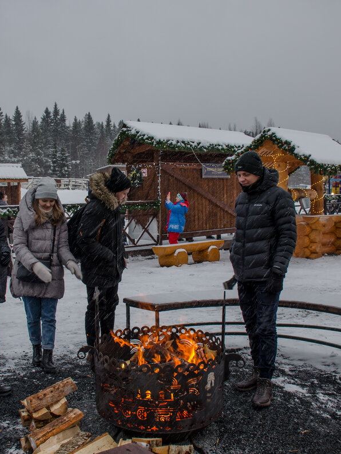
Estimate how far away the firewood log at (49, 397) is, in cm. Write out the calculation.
Endpoints: (25, 407), (75, 383)
True size ≈ 37.8 cm
Apparent size = √((75 − 25)² + (407 − 383)²) = 55 px
Focal length ≈ 410 px
Depth = focal length × true size ÷ apparent size = 410 × 37.8 ÷ 55 = 281.8 cm
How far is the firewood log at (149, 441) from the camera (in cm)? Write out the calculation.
Endpoints: (131, 442), (162, 443)
True size ≈ 19.0 cm
Apparent size = √((162 − 131)² + (443 − 442)²) = 31 px
Depth = focal length × true size ÷ apparent size = 410 × 19.0 ÷ 31 = 251.3 cm
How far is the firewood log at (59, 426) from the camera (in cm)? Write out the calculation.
Endpoints: (30, 443), (81, 411)
True size ≈ 39.2 cm
Apparent size = √((81 − 30)² + (443 − 411)²) = 60 px
Depth = focal length × true size ÷ apparent size = 410 × 39.2 ÷ 60 = 267.9 cm
